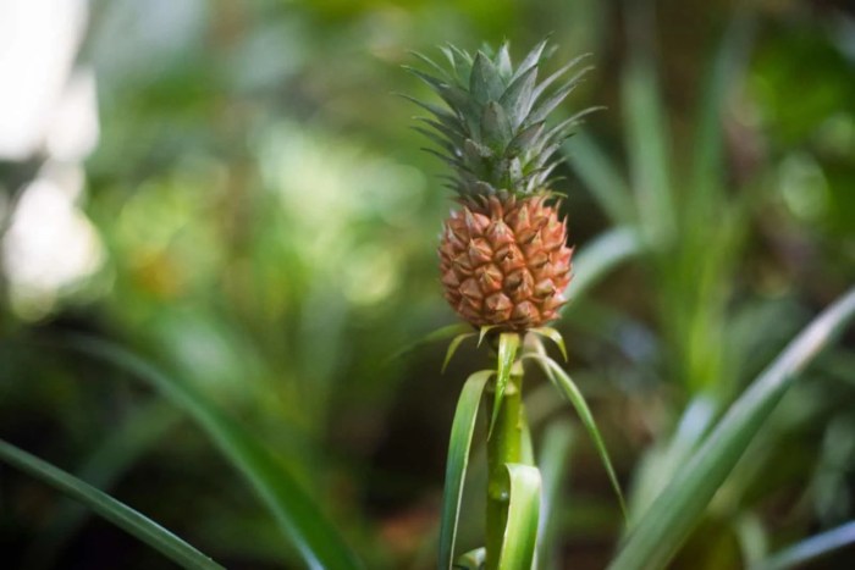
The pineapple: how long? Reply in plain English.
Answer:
Maybe 145 mm.
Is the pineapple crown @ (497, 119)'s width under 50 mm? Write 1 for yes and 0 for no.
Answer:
0
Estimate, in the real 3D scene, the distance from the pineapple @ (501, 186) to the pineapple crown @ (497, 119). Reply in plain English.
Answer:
About 36 mm.
